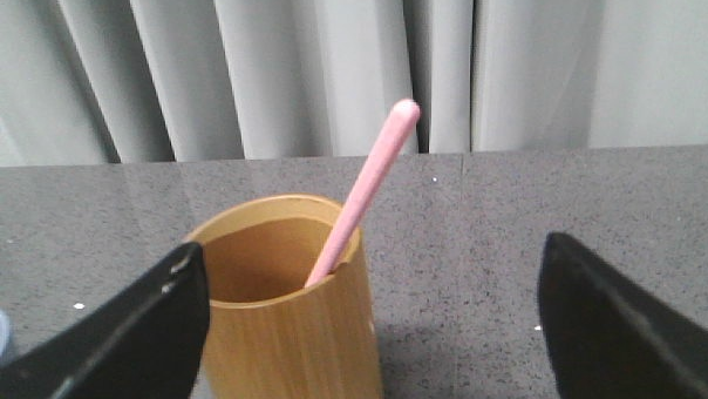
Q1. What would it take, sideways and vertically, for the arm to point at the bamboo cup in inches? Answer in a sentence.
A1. Move 1 inch left and 4 inches down.

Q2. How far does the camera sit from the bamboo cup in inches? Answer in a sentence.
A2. The camera is 9 inches from the bamboo cup.

